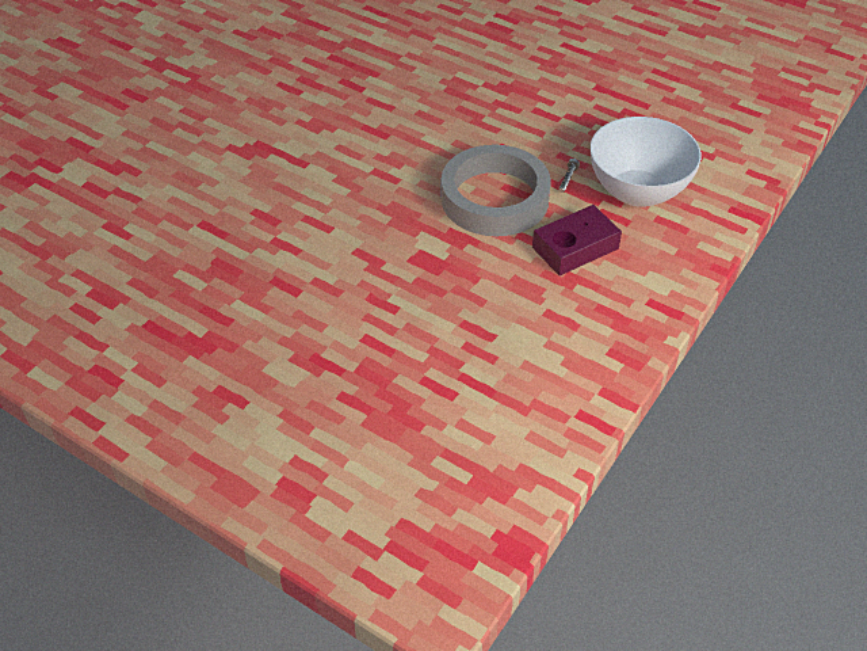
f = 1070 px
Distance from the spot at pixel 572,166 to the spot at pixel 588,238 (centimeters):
11
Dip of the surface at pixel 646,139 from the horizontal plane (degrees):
64
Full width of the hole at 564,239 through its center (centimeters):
2
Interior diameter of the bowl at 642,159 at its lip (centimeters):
10
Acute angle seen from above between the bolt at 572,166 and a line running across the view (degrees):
69
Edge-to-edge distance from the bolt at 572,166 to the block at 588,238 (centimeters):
4
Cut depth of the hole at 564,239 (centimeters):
1
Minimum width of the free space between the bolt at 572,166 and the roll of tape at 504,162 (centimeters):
1
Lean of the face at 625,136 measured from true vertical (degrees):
22
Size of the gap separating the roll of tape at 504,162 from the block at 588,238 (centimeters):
2
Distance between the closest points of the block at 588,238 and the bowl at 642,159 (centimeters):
2
